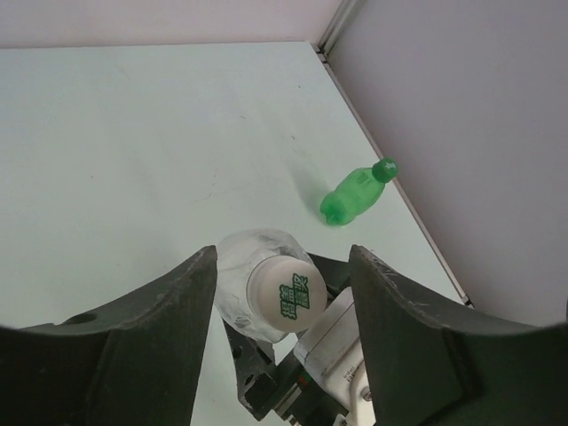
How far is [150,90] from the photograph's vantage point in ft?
1.857

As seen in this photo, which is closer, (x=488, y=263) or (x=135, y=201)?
(x=135, y=201)

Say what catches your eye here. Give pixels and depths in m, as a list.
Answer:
- white cap (284, 297): 0.151 m
- green cap (385, 168): 0.471 m

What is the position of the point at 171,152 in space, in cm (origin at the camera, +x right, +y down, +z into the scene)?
(-17.8, -9.8, 53.5)

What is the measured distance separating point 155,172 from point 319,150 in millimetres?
301

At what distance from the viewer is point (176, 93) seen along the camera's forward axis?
22.97 inches

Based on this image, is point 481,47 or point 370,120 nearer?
point 481,47

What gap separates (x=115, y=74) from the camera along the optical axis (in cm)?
55.3

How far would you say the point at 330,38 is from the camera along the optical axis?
80.1cm

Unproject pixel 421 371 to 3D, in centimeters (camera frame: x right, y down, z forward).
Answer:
(2.8, 3.3, 7.3)

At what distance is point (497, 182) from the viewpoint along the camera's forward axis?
60.4 cm

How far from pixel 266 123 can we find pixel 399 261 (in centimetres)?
34.7

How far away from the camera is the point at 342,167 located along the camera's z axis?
2.171ft

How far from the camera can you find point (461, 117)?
62.5cm

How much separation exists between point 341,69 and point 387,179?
451mm

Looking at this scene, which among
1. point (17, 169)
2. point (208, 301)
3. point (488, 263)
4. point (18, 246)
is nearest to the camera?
point (208, 301)

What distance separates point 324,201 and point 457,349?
531 mm

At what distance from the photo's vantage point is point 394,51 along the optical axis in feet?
2.281
